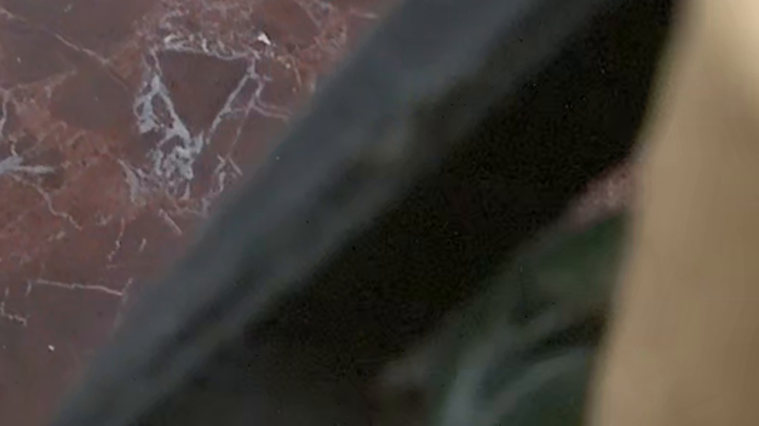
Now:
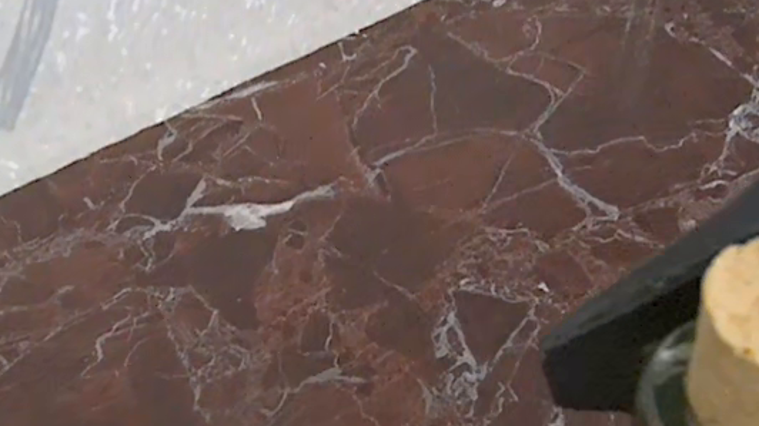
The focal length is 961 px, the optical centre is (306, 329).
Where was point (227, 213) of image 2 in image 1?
out of view
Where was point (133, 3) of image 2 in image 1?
out of view
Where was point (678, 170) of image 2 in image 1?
out of view
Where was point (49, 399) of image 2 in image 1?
out of view
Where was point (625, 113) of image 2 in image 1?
out of view
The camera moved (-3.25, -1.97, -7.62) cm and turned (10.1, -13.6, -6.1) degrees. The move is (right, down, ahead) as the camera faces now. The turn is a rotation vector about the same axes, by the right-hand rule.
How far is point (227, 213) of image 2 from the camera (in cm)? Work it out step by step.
In image 1: out of view, so can't triangulate
Depth ~ 54.4 cm
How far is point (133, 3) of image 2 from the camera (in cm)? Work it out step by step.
In image 1: out of view, so can't triangulate
Depth ~ 57.4 cm
